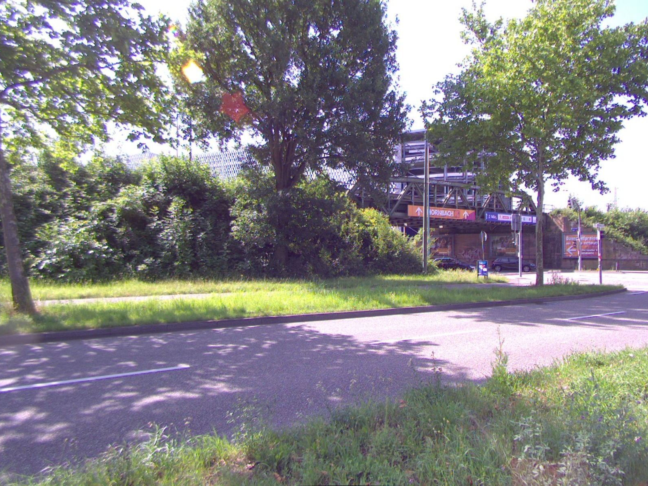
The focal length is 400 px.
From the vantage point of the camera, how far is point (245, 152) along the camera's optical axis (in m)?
18.5

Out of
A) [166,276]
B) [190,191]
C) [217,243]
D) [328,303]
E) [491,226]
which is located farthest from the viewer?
[491,226]

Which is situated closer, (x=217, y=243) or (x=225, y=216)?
(x=217, y=243)

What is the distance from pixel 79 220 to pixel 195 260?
216 inches

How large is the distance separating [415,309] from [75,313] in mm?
8312

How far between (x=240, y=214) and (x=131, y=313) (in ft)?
43.0

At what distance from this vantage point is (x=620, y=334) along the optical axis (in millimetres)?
7146

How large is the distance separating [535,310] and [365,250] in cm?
1545

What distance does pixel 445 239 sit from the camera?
52.1 meters

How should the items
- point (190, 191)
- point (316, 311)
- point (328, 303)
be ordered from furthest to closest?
point (190, 191) → point (328, 303) → point (316, 311)

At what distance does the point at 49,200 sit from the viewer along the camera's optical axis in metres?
21.6

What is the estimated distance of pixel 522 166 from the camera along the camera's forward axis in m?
19.6

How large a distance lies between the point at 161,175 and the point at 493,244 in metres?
39.9

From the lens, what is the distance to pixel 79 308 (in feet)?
30.3

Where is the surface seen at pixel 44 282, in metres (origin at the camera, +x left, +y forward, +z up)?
(11.39, 17.03, -1.55)

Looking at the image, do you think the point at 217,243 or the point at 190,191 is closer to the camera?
the point at 217,243

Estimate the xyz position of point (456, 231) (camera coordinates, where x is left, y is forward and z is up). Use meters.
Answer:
(-17.54, 51.79, 1.50)

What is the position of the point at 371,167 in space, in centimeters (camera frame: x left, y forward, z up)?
(-285, 2379, 431)

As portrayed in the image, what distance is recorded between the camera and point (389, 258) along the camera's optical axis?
84.1 ft

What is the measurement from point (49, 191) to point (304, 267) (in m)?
14.2

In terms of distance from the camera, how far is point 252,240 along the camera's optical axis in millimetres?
20776

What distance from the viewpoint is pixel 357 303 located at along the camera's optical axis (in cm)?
1083

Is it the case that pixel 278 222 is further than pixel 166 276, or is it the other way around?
pixel 278 222
